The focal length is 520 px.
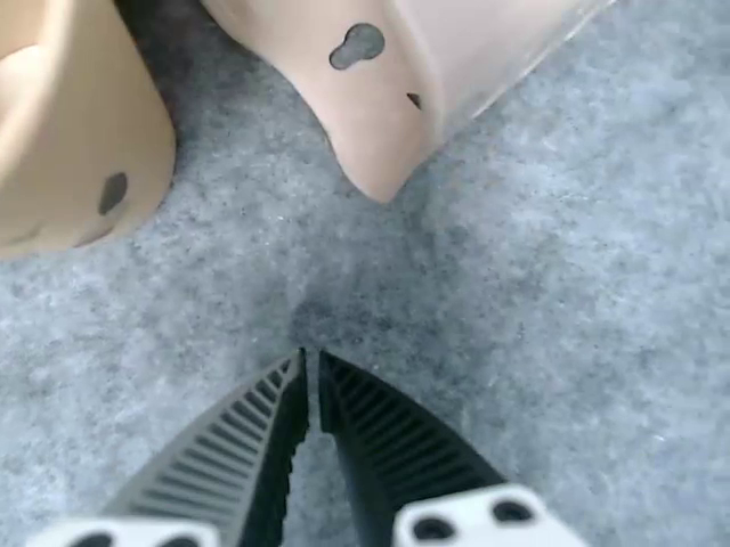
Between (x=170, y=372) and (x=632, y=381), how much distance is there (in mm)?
127

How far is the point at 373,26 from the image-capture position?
14.3 cm

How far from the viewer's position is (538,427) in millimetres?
143

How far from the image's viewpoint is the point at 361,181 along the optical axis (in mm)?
144

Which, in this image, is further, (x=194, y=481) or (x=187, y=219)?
(x=187, y=219)

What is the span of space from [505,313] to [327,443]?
60 millimetres

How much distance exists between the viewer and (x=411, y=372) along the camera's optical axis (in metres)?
0.144

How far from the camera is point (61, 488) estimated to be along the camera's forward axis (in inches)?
5.53

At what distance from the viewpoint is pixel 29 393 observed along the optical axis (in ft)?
0.466

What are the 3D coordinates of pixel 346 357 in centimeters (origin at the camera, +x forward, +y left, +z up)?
(14.4, 0.2, -2.6)

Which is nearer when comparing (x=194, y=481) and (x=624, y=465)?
(x=194, y=481)

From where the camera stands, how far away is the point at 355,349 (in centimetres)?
14.4

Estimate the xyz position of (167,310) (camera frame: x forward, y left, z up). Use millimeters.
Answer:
(144, 52, -13)

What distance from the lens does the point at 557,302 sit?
145 millimetres

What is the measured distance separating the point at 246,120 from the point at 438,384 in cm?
9.2

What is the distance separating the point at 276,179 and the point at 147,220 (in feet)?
0.123

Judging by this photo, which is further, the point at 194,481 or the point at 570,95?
the point at 570,95

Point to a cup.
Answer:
[67,125]
